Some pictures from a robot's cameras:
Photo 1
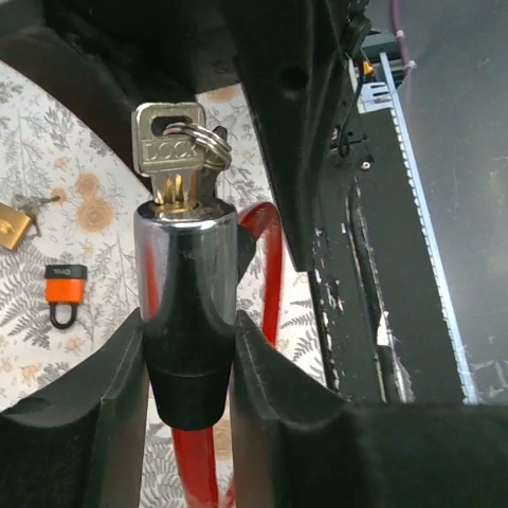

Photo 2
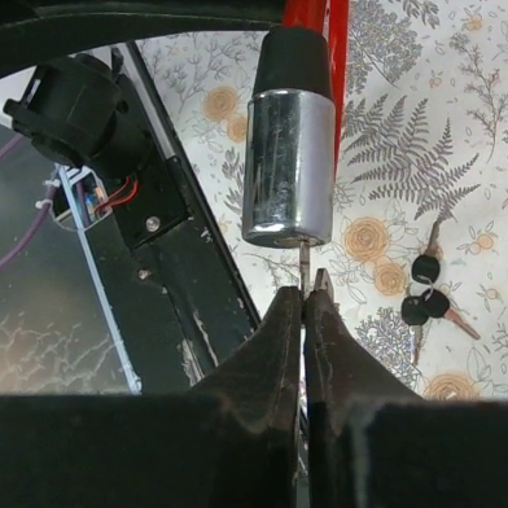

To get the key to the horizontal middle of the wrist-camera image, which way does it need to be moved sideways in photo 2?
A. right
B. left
B
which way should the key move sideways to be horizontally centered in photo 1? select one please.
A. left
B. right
B
